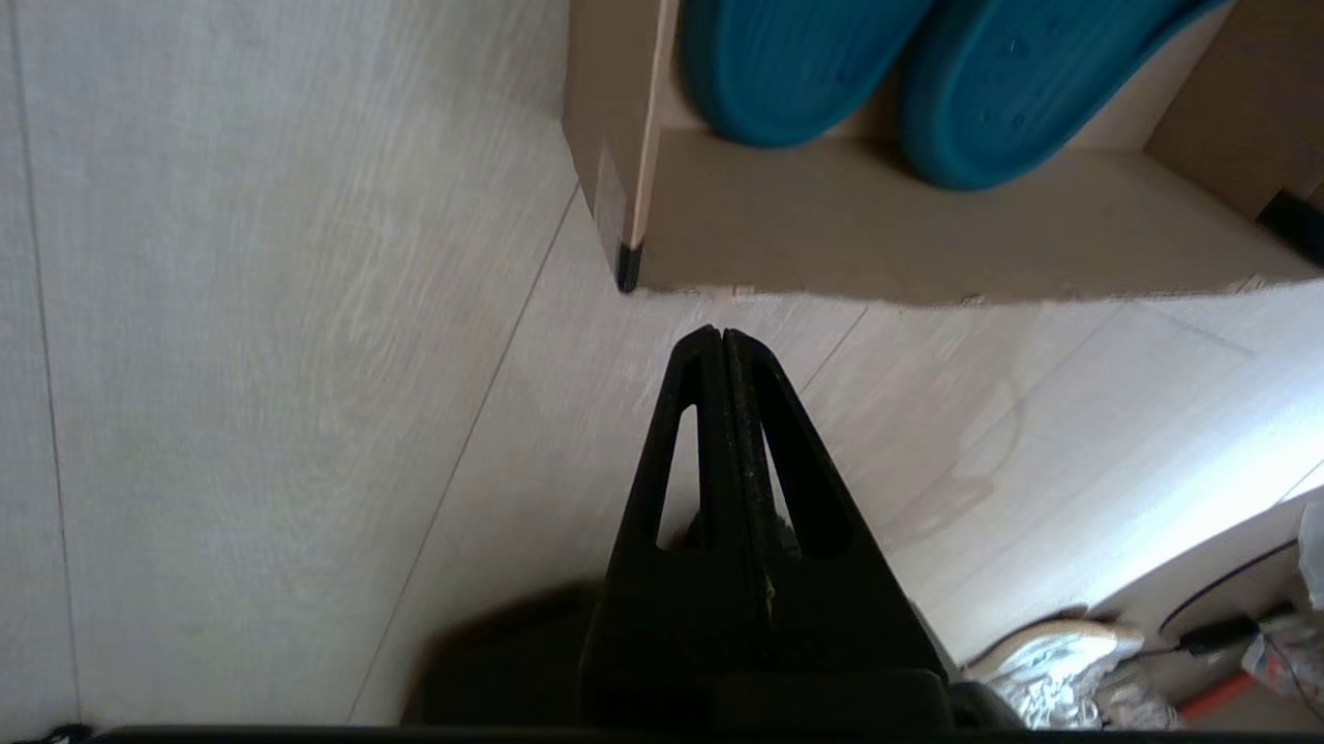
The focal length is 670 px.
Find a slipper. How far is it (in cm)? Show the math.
Position in the image: (788, 60)
Edge pixels: (684, 73), (885, 73)
Span in pixels = 885 - 684 = 201 px
True span ≈ 8.3 cm
Distance from the camera = focal length * true span / span in pixels = 670 * 8.3 / 201 = 27.7 cm
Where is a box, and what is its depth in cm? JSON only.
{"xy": [815, 218], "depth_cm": 26.1}
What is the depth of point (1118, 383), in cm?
51.6
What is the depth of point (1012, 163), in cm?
29.1
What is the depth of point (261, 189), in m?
0.279
